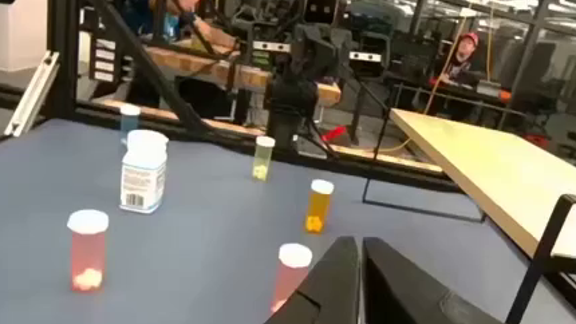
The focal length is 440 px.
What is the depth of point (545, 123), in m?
4.494
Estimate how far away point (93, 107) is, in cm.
76.0
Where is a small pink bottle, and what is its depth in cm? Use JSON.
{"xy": [90, 221], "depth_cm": 33.1}
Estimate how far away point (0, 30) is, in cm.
346.4
